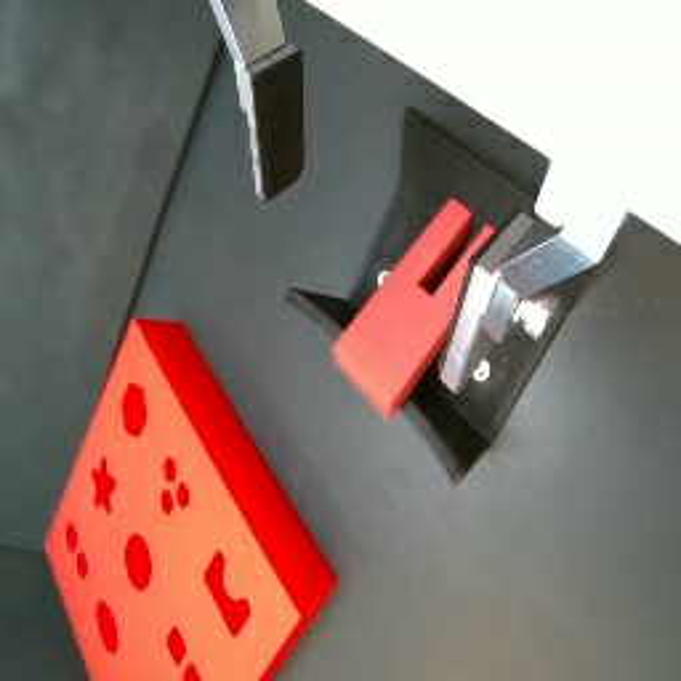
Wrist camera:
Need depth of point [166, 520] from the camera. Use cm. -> ~33.0 cm
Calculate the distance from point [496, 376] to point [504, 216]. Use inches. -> ~2.7 in
